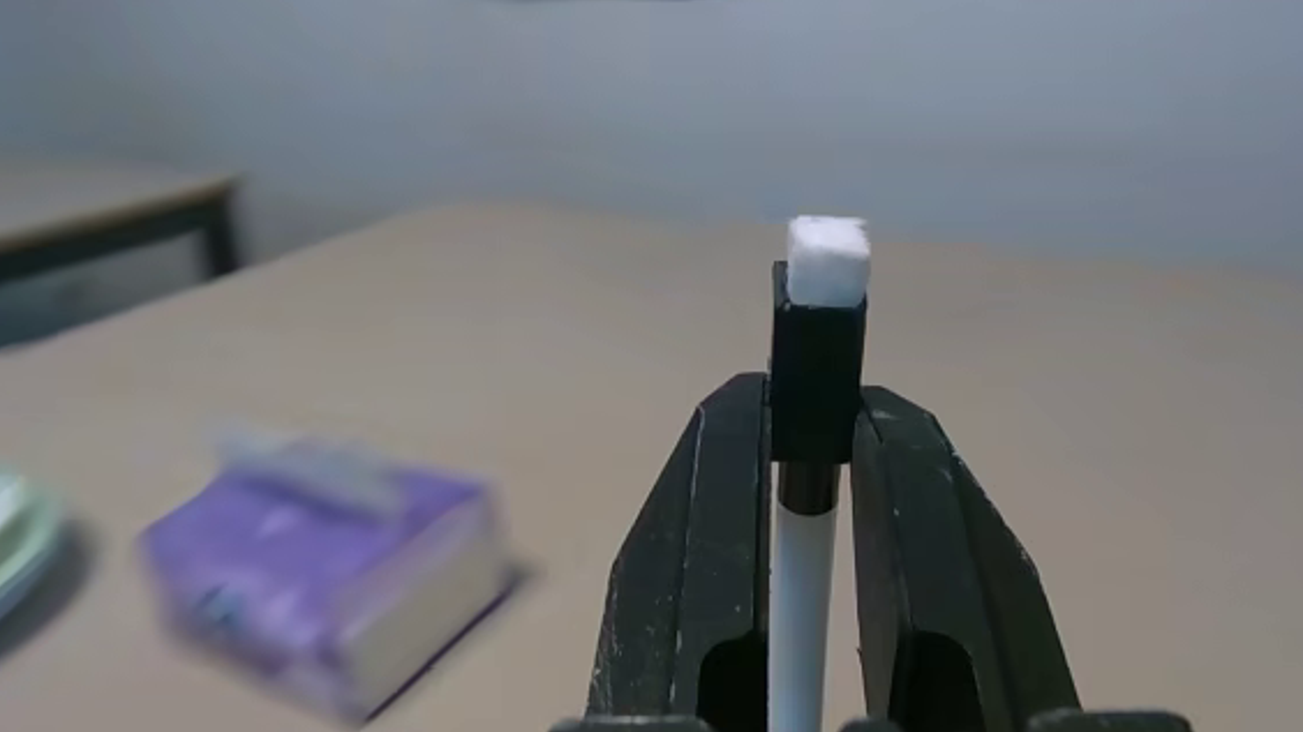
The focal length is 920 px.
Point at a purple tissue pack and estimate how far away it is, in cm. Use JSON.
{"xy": [331, 599], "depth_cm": 35.1}
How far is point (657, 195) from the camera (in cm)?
162.6
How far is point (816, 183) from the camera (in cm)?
150.8
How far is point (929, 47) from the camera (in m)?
1.359
